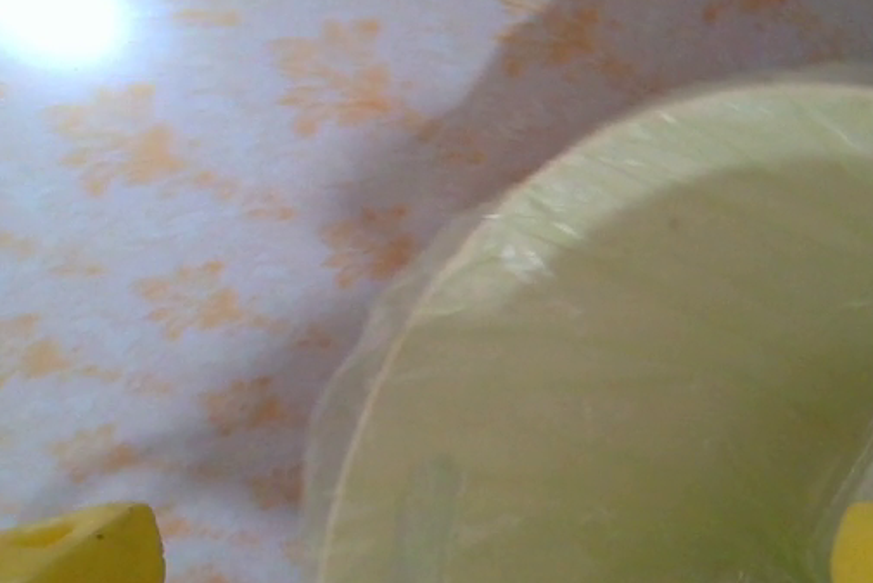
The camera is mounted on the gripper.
Should the robot shift its gripper right or left to close the space between the gripper and the bin at [588, 424]? right
Would a 70 mm advance of the gripper push its fingertips past the spot where they're even with the bin at [588, 424]? Yes or no? no
